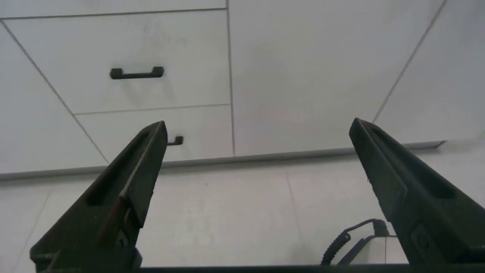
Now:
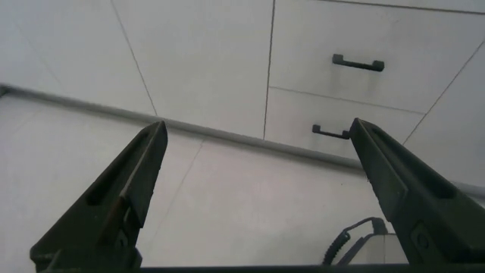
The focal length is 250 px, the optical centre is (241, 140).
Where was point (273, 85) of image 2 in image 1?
[75, 112]
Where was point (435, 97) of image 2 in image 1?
[232, 86]
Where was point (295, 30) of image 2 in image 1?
[52, 52]
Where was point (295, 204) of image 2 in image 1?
[162, 222]
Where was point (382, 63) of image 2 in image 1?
[160, 68]
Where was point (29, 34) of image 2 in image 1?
out of view
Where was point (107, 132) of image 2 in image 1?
out of view
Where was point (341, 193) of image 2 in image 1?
[209, 195]
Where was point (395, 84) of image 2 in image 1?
[188, 83]
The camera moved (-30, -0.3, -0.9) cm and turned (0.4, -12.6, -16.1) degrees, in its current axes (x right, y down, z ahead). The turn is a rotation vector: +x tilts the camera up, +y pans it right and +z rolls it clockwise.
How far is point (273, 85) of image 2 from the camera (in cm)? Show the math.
In image 1: (75, 112)
Lens distortion: small
Without the rotation = (75, 112) rotated by (-0.4, 12.6, 16.1) degrees = (157, 84)
Disparity in x = 157 - 273 = -116 px
Pixels from centre = 157 - 241 = -84 px
Depth = (focal length × move right - pixels from centre × move ahead) / disparity = (250 × (-30) - (-84) × (-0.9)) / (-116) = (-7500 - 75.6) / (-116) = -7575.6 / (-116) = 65.3 cm
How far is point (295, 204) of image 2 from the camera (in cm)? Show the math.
In image 1: (162, 222)
Lens distortion: small
Without the rotation = (162, 222) rotated by (-0.4, 12.6, 16.1) degrees = (200, 203)
Disparity in x = 200 - 295 = -95 px
Pixels from centre = 200 - 241 = -41 px
Depth = (focal length × move right - pixels from centre × move ahead) / disparity = (250 × (-30) - (-41) × (-0.9)) / (-95) = (-7500 - 36.9) / (-95) = -7536.9 / (-95) = 79.3 cm
